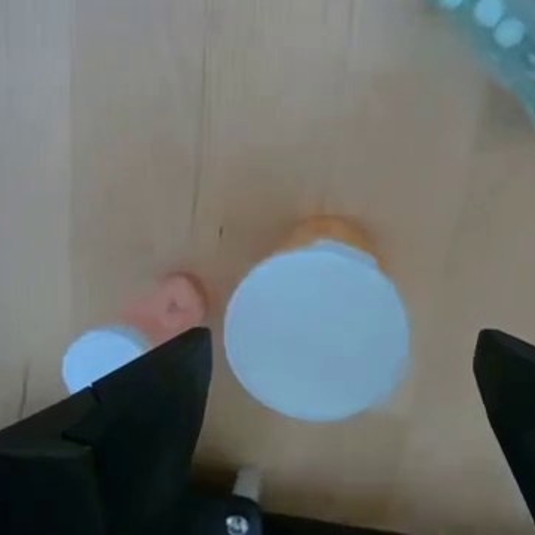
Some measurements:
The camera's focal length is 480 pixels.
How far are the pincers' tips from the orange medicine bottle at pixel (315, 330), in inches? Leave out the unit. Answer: 0.4
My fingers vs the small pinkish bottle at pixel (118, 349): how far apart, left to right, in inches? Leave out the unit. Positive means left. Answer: 2.3
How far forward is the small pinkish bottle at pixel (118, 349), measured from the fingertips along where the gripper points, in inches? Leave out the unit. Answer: 0.6
